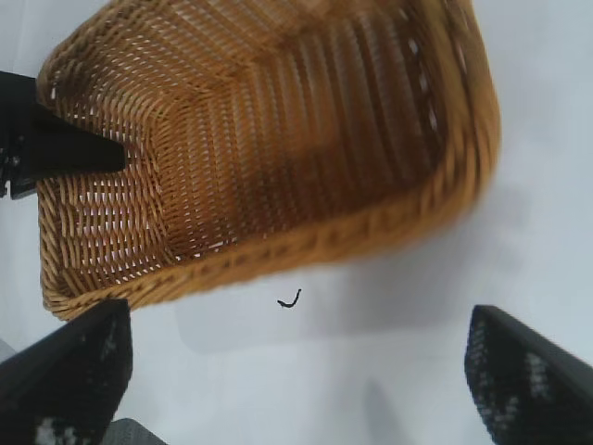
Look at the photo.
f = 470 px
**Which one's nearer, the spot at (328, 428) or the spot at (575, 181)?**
The spot at (575, 181)

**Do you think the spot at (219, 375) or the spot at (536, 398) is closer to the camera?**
The spot at (536, 398)

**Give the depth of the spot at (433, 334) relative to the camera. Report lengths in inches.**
12 inches

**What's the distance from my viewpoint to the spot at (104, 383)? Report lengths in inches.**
4 inches

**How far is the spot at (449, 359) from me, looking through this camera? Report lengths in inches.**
11 inches

